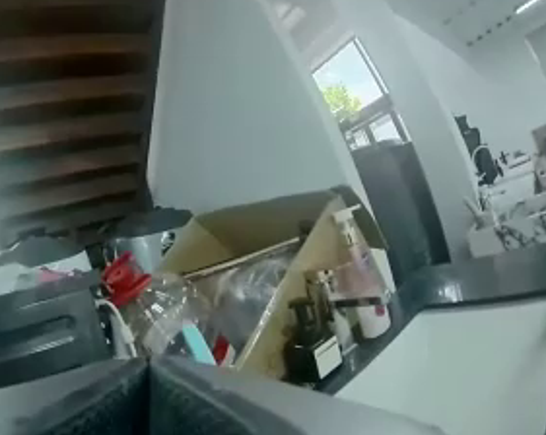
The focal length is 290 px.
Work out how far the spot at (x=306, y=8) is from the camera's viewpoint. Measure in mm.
The camera is 2177 mm from the spot at (x=306, y=8).
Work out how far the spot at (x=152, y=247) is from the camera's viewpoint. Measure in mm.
The camera is 1418 mm from the spot at (x=152, y=247).
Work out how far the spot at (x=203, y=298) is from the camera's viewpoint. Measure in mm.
The camera is 686 mm from the spot at (x=203, y=298).
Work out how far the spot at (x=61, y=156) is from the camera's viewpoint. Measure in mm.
The camera is 1565 mm from the spot at (x=61, y=156).
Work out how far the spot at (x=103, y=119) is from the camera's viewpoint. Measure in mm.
The camera is 1648 mm from the spot at (x=103, y=119).
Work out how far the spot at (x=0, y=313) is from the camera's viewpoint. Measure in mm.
The camera is 322 mm from the spot at (x=0, y=313).
